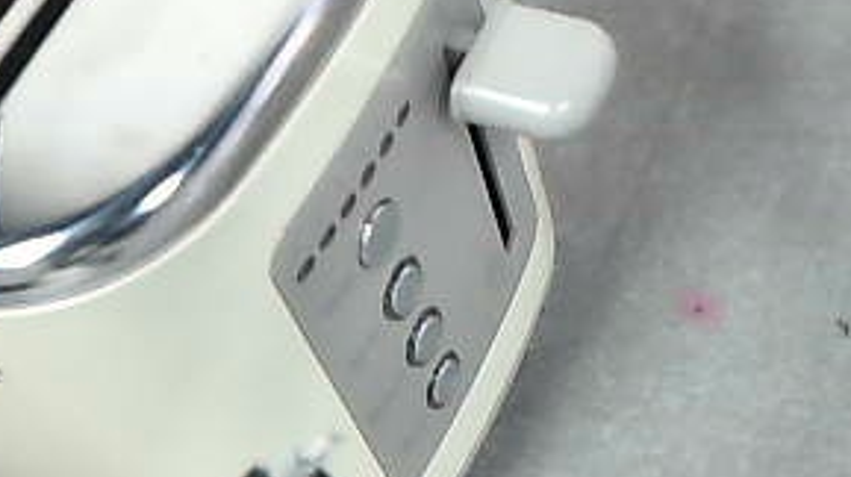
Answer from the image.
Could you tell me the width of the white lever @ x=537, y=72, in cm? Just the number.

2.8

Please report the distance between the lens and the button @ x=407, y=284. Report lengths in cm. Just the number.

27.4

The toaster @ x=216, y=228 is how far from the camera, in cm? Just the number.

21.7

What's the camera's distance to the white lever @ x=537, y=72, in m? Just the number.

0.257

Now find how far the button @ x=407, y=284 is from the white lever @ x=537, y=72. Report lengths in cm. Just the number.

5.1

